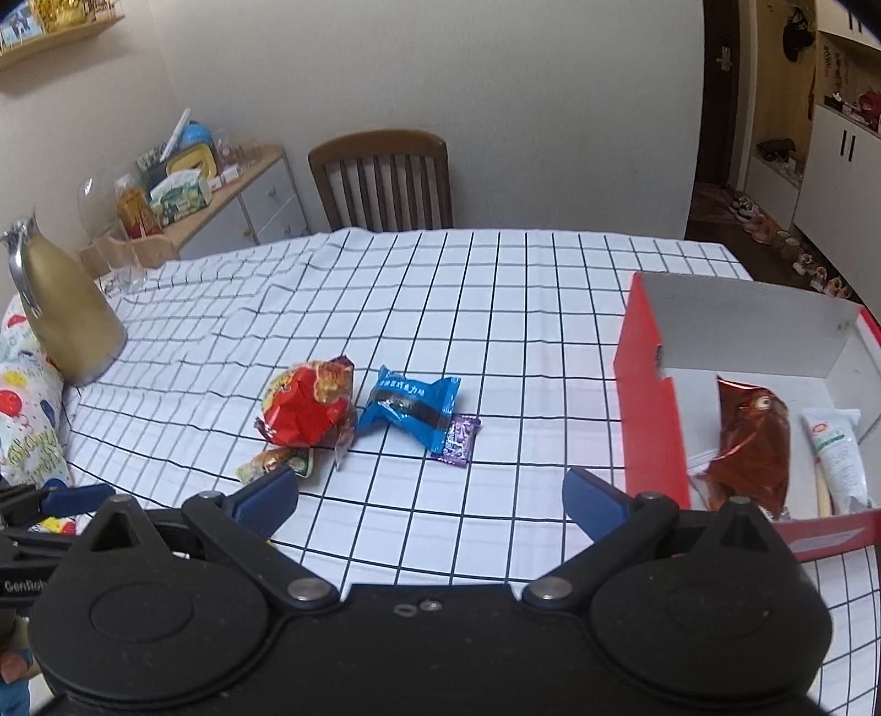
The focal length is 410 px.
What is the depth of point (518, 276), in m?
0.469
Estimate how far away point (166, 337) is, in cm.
50.1
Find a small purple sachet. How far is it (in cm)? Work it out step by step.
Position in the image: (457, 435)
Opposite edges: (448, 463), (464, 416)
Size in the image = √((464 - 448)² + (463 - 416)²) = 50 px
Physical size ≈ 4.0 cm
Distance = focal length × physical size / size in the image = 410 × 4.0 / 50 = 32.8 cm
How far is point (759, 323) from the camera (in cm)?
27.9
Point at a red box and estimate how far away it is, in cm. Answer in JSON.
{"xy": [647, 386], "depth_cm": 24.5}
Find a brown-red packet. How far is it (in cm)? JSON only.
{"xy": [751, 440], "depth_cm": 20.1}
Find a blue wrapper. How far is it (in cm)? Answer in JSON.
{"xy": [409, 408], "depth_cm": 31.7}
